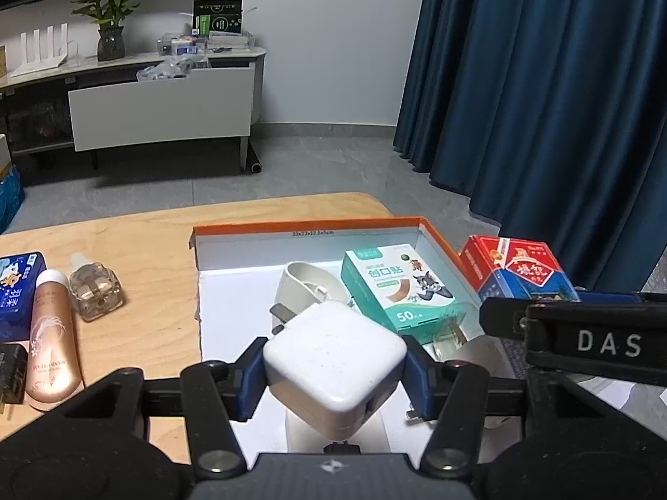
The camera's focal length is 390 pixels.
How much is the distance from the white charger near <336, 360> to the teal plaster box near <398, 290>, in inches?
Roughly 7.5 inches.
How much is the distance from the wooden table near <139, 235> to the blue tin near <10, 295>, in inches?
Roughly 6.4 inches.
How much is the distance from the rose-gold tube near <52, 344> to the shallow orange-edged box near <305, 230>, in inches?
Roughly 9.3 inches.
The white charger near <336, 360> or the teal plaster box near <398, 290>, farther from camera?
The teal plaster box, I'd say.
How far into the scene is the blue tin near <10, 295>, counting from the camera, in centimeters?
Roughly 23.2 centimeters.
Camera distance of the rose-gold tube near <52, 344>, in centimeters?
22.2 centimeters.
